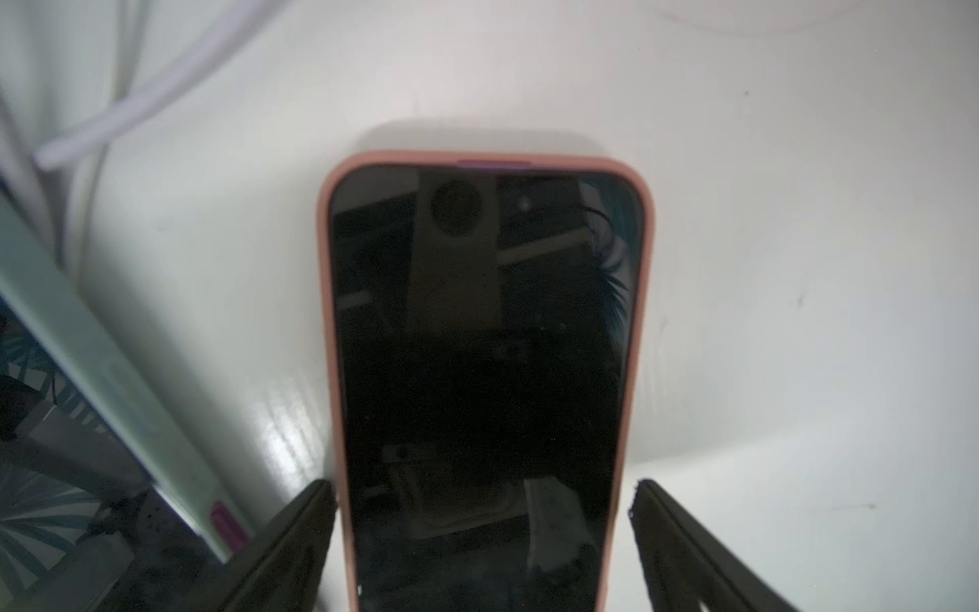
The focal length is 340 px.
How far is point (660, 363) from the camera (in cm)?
10.0
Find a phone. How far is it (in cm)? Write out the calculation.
Position in the image: (484, 258)
Endpoints: (330, 381), (633, 381)
Size in pixels = 633 − 330 = 303 px
Real size ≈ 7.6 cm
Depth = focal length × real size / size in pixels = 340 × 7.6 / 303 = 8.5 cm
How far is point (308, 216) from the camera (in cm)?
7.8
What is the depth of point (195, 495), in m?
0.080
